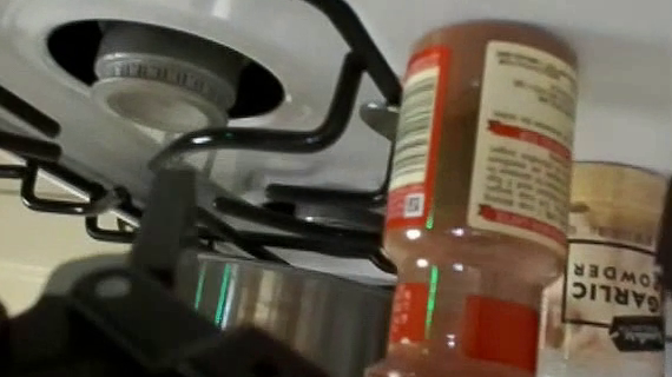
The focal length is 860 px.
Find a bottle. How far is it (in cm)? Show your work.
Position in the image: (476, 202)
Endpoints: (388, 206), (565, 227)
Size in pixels = √((565 - 388)² + (227 - 206)²) = 178 px
Actual size ≈ 4.3 cm
Depth = focal length × actual size / size in pixels = 860 × 4.3 / 178 = 20.8 cm
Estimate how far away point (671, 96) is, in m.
0.238
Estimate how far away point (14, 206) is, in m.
1.200
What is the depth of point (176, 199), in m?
0.141
